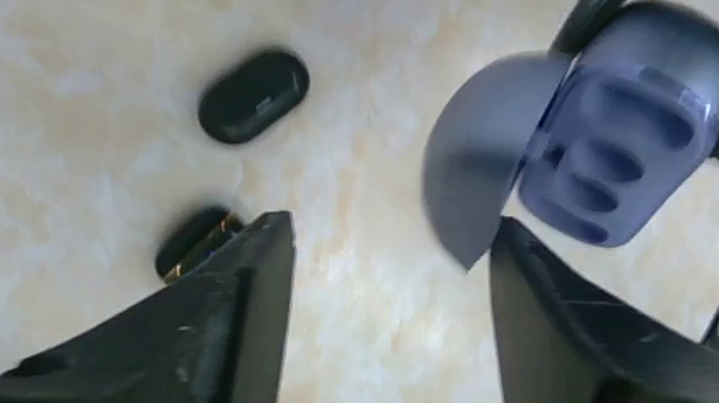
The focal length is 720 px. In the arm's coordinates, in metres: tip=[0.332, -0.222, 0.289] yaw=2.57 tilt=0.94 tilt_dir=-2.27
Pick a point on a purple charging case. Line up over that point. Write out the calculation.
Purple charging case: at (590, 128)
Going straight down, the gripper lands at: (306, 204)
Error right in the image ~ 0.029 m
Error up in the image ~ 0.020 m
Image right, in the arm's axes = (cos(yaw), sin(yaw)) = (cos(2.57), sin(2.57)) = (-0.841, 0.541)
Image up, in the arm's axes = (-sin(yaw), cos(yaw)) = (-0.541, -0.841)
Move = error right * image right + error up * image up = 0.029 * (-0.841, 0.541) + 0.020 * (-0.541, -0.841) = (-0.035, -0.001) m
Target = tip + move = (0.332, -0.222) + (-0.035, -0.001) = (0.297, -0.223) m
Distance to move = sqrt((-0.035)**2 + (-0.001)**2) = 0.035 m
Lined up before moving (within 0.02 m)? 0.035 >= 0.02, so no
